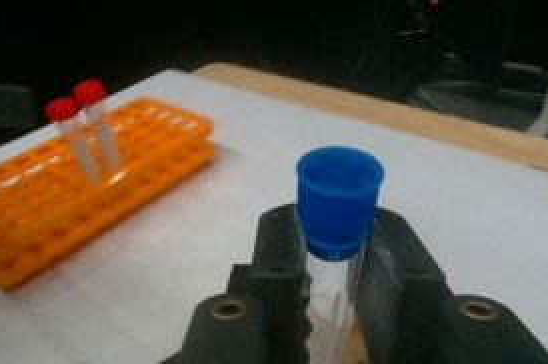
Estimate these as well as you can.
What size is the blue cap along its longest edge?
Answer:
2.0 cm
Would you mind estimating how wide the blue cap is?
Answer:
1.3 cm
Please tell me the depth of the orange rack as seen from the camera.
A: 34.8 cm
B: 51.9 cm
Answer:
A
